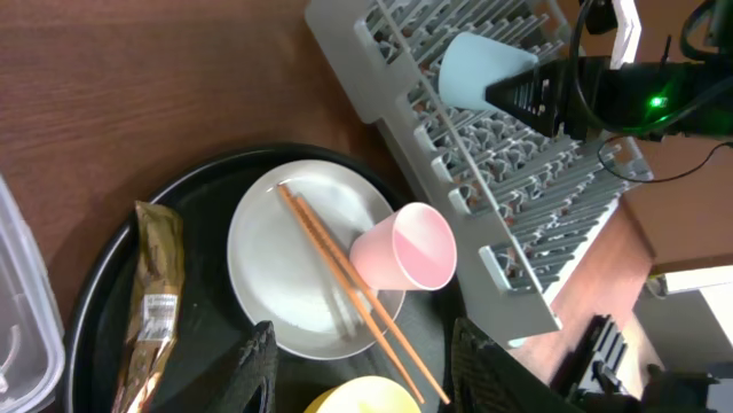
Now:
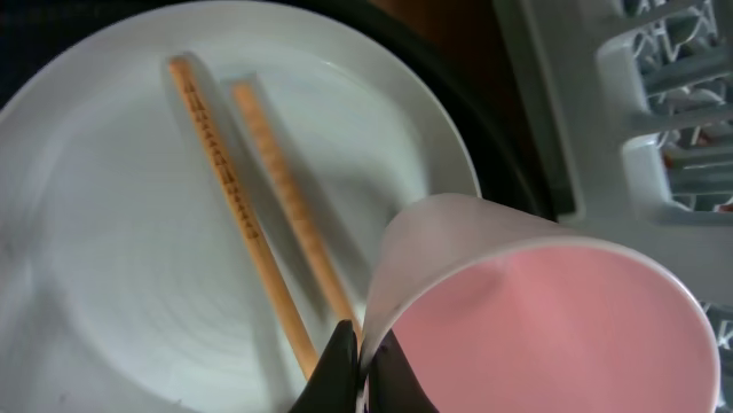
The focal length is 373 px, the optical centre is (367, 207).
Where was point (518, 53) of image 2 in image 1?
[400, 165]
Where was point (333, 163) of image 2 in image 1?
[338, 218]
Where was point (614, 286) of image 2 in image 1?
[447, 233]
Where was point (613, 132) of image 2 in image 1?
[441, 190]
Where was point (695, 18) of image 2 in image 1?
[466, 141]
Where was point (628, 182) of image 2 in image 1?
[451, 207]
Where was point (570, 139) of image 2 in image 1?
[428, 195]
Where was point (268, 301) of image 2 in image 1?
[324, 279]
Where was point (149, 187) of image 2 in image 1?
[273, 235]
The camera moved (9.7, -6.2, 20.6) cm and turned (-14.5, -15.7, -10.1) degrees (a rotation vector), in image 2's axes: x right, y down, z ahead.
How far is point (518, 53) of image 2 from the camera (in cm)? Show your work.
Same point in image 1: (400, 165)
Lens distortion: small
Corrected for the turn = (400, 165) rotated by (14.5, 15.7, 10.1) degrees = (531, 75)
Disparity in y = 75 - 53 = 22 px
Pixels from centre = 75 - 207 = -132 px
Depth = (focal length × move down - pixels from centre × move ahead) / disparity = (373 × (-6.2) - (-132) × 20.6) / 22 = (-2312.6 - (-2719.2)) / 22 = 406.6 / 22 = 18.5 cm
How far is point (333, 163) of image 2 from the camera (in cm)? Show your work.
Same point in image 1: (338, 218)
Lens distortion: small
Corrected for the turn = (338, 218) rotated by (14.5, 15.7, 10.1) degrees = (449, 125)
Disparity in x = 449 - 333 = 116 px
Pixels from centre = 449 - 367 = 82 px
Depth = (focal length × move right - pixels from centre × move ahead) / disparity = (373 × 9.7 - 82 × 20.6) / 116 = (3618.1 - 1689.2) / 116 = 1928.9 / 116 = 16.6 cm
